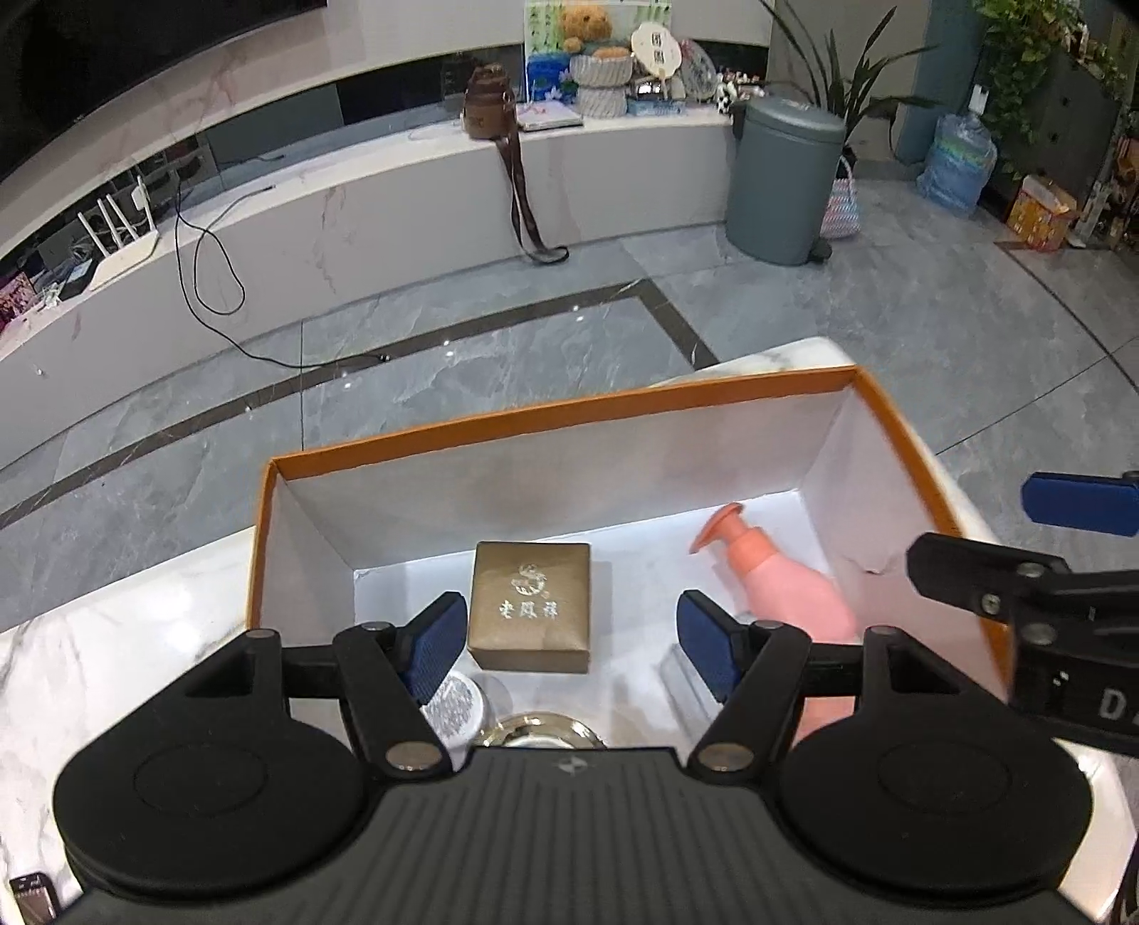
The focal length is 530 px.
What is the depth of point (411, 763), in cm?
5.8
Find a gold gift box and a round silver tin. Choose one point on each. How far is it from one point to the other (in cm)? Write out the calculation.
Gold gift box: at (530, 605), depth ≈ 24.2 cm
Round silver tin: at (455, 708), depth ≈ 22.3 cm
Offset in the image plane ≈ 5.7 cm
Depth offset = 24.2 − 22.3 = 1.9 cm
Distance = √(offset in the image plane² + depth offset²) = √(5.7² + 1.9²) = 6.0 cm
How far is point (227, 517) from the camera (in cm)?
79.6
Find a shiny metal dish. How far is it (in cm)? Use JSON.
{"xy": [544, 733], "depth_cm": 22.3}
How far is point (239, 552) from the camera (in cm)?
30.8
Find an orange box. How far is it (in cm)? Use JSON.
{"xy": [569, 417], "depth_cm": 22.9}
